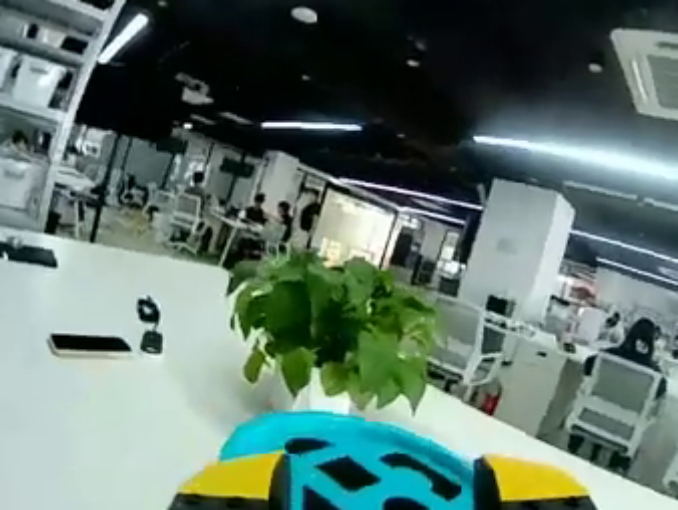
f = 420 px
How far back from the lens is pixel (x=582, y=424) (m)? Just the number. 2.18
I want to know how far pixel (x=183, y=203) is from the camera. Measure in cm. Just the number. 639
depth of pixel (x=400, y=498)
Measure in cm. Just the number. 23
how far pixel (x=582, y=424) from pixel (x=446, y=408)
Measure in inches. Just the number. 73
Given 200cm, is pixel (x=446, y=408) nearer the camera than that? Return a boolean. True
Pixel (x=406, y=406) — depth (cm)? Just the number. 93
